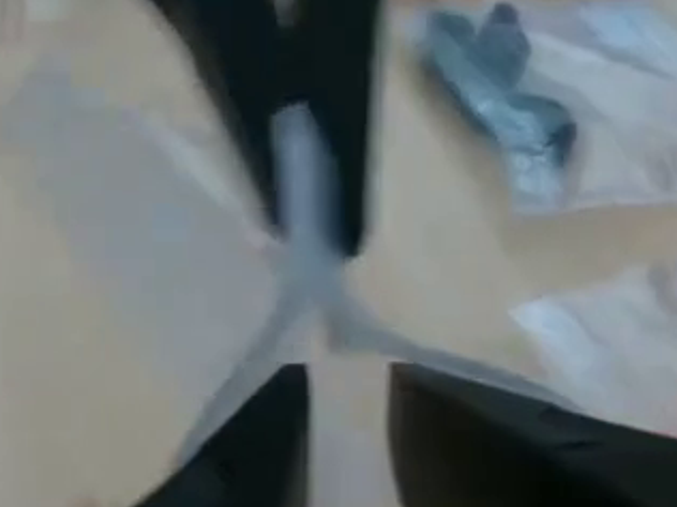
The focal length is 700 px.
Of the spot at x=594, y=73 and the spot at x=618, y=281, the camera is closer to the spot at x=618, y=281.
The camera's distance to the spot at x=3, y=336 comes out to 25.2 centimetres.
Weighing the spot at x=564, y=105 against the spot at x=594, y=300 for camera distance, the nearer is the spot at x=594, y=300.
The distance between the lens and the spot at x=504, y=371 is 25.9 centimetres.
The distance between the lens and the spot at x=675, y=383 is 26.1 centimetres.
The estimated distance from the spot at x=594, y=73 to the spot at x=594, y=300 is 14.5 centimetres.
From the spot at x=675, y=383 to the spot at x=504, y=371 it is 6.2 centimetres.
